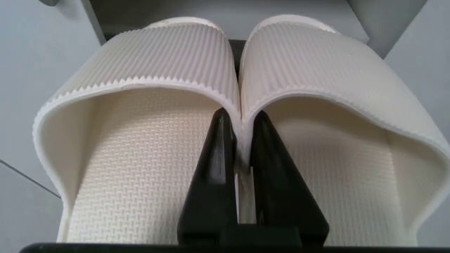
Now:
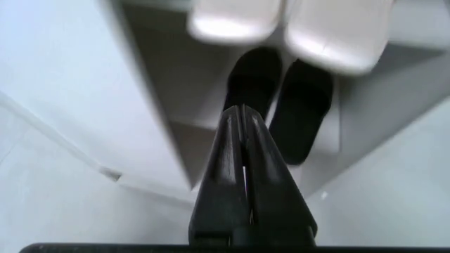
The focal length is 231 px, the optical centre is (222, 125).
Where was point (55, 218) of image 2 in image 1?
out of view
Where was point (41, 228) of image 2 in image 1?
out of view
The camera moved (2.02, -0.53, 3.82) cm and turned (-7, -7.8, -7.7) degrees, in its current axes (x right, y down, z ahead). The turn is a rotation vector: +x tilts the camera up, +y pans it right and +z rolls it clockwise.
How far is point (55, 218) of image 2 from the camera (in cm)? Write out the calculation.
Match in image 1: out of view, so can't triangulate
Depth by eye ~ 67.3 cm
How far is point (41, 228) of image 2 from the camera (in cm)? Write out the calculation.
Match in image 1: out of view, so can't triangulate
Depth by eye ~ 66.1 cm
